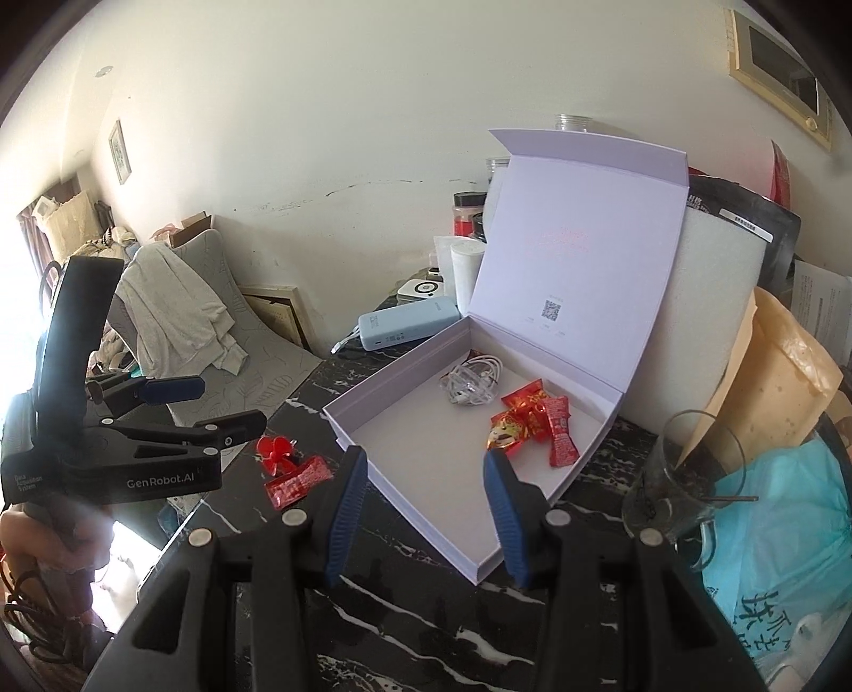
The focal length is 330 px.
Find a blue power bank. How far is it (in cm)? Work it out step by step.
Location: (386, 328)
Opposite edges: (359, 334), (457, 310)
Size in the image = √((457 − 359)² + (334 − 310)²) = 101 px
True size ≈ 15.1 cm
Depth = focal length × true size / size in the image = 330 × 15.1 / 101 = 49.3 cm
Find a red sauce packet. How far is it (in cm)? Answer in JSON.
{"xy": [563, 450], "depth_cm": 30.4}
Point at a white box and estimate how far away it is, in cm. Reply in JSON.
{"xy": [584, 234], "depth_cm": 29.4}
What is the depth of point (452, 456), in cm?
33.2
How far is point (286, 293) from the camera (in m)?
0.950
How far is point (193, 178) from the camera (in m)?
0.824
